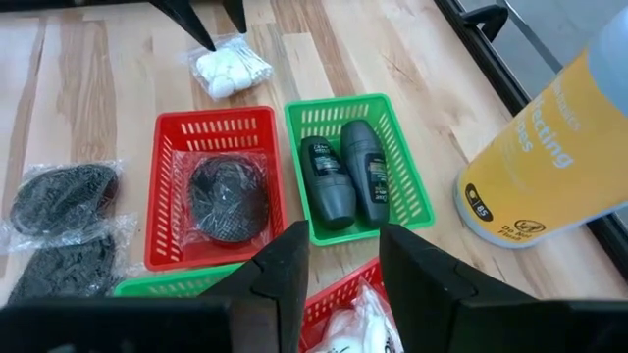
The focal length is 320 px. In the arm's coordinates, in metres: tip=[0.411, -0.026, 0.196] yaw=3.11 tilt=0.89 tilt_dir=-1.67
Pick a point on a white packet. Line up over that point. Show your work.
White packet: at (358, 328)
Going straight down, the gripper lands at: (311, 303)
Error right in the image ≈ 0.030 m
Error up in the image ≈ -0.020 m
Image right, in the arm's axes = (cos(yaw), sin(yaw)) = (cos(3.11), sin(3.11)) = (-1.000, 0.032)
Image up, in the arm's axes = (-sin(yaw), cos(yaw)) = (-0.032, -1.000)
Move = error right × image right + error up × image up = 0.030 × (-1.000, 0.032) + (-0.020) × (-0.032, -1.000) = (-0.029, 0.021) m
New position = tip + move = (0.411, -0.026) + (-0.029, 0.021) = (0.382, -0.005) m
Distance to move = √((-0.029)² + 0.021²) = 0.036 m
Lined up to begin with (within 0.02 m)? 0.036 ≥ 0.02, so no
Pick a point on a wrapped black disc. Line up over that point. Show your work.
Wrapped black disc: at (228, 199)
Going straight down, the gripper lands at: (311, 303)
Error right in the image ≈ -0.078 m
Error up in the image ≈ 0.097 m
Image right, in the arm's axes = (cos(yaw), sin(yaw)) = (cos(3.11), sin(3.11)) = (-1.000, 0.032)
Image up, in the arm's axes = (-sin(yaw), cos(yaw)) = (-0.032, -1.000)
Move = error right × image right + error up × image up = -0.078 × (-1.000, 0.032) + 0.097 × (-0.032, -1.000) = (0.075, -0.099) m
New position = tip + move = (0.411, -0.026) + (0.075, -0.099) = (0.486, -0.125) m
Distance to move = √(0.075² + (-0.099)²) = 0.124 m
Lined up to begin with (within 0.02 m)? 0.124 ≥ 0.02, so no
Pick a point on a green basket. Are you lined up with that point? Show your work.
Green basket: at (402, 171)
Going straight down, the gripper lands at: (311, 303)
Error right in the image ≈ 0.092 m
Error up in the image ≈ 0.127 m
Image right, in the arm's axes = (cos(yaw), sin(yaw)) = (cos(3.11), sin(3.11)) = (-1.000, 0.032)
Image up, in the arm's axes = (-sin(yaw), cos(yaw)) = (-0.032, -1.000)
Move = error right × image right + error up × image up = 0.092 × (-1.000, 0.032) + 0.127 × (-0.032, -1.000) = (-0.096, -0.124) m
New position = tip + move = (0.411, -0.026) + (-0.096, -0.124) = (0.315, -0.150) m
Distance to move = √((-0.096)² + (-0.124)²) = 0.157 m
Lined up (within 0.02 m)? 0.157 ≥ 0.02, so no
